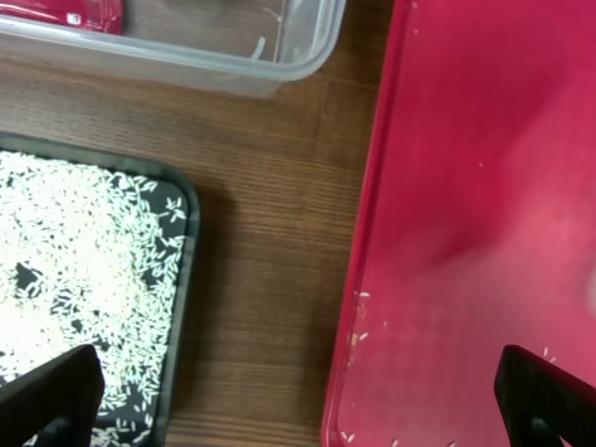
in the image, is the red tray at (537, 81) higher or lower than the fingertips higher
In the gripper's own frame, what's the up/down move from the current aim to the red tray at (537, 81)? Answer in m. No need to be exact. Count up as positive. 0.04
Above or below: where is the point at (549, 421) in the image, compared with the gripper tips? below
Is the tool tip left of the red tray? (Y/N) Y
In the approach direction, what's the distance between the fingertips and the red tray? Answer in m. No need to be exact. 0.22
